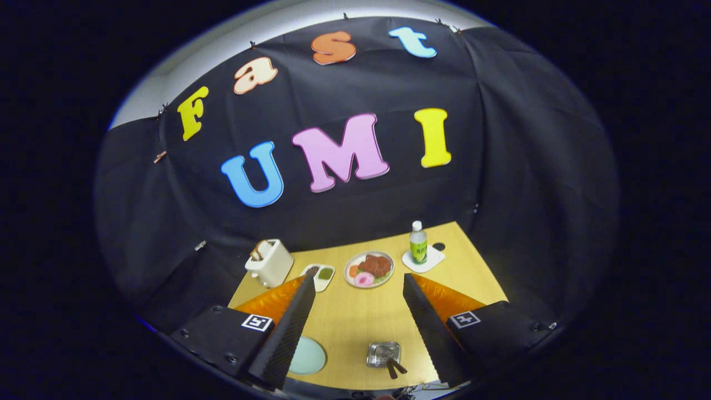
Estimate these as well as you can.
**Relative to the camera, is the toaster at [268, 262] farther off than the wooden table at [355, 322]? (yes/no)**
Yes.

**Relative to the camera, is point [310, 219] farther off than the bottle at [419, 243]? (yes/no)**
Yes.

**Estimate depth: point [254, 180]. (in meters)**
0.785

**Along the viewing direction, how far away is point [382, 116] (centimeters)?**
66.9

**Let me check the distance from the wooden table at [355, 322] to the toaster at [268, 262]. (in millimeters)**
464

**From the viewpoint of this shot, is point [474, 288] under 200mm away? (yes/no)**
No.

